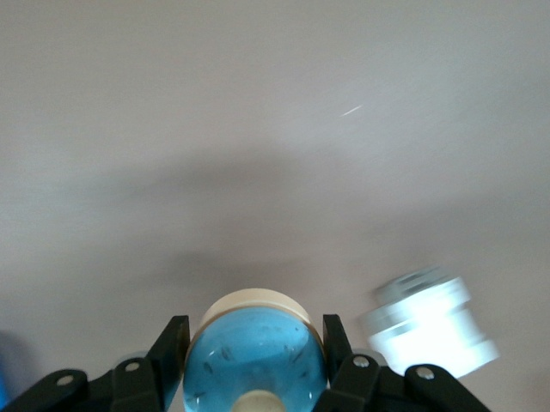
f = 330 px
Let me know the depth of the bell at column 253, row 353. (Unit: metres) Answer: The camera is 0.124 metres from the bell at column 253, row 353.
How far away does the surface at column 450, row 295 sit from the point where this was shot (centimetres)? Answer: 24.3 centimetres from the camera.
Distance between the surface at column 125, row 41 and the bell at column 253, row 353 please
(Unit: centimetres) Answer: Just about 25.4 centimetres.
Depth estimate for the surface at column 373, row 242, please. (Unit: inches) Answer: 10.8 inches or so.
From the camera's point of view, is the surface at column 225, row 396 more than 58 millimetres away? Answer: Yes.
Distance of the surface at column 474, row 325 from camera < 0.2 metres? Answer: No.
